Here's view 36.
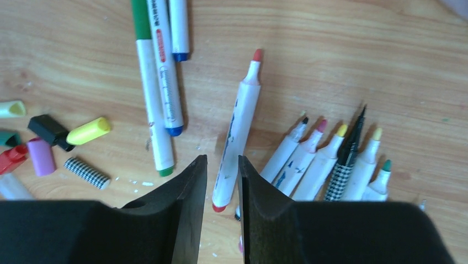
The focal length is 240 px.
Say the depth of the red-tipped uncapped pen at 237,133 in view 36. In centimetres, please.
15.2cm
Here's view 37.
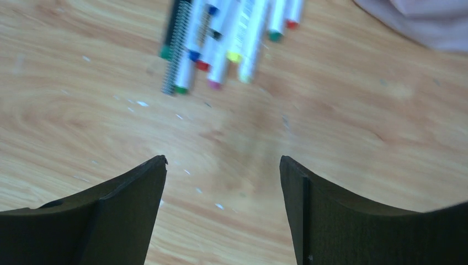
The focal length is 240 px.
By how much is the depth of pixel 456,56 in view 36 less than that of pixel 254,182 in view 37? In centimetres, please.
10.6cm
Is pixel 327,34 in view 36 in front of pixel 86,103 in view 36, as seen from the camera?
yep
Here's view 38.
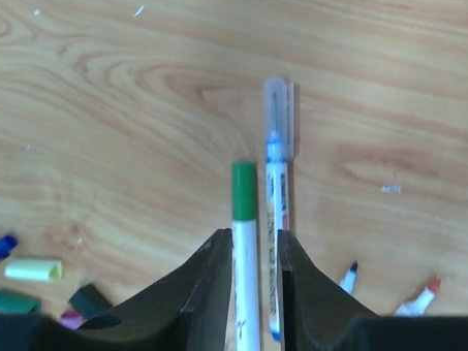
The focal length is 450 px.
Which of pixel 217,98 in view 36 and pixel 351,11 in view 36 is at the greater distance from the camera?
pixel 217,98 in view 36
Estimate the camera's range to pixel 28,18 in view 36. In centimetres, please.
16.5cm
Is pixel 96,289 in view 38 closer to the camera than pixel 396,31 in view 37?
nope
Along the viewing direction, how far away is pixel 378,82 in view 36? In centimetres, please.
13.4cm
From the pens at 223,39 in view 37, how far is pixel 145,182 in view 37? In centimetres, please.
14.3cm
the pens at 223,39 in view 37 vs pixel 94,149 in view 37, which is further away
pixel 94,149 in view 37
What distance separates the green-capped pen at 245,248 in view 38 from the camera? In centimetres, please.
22.9cm
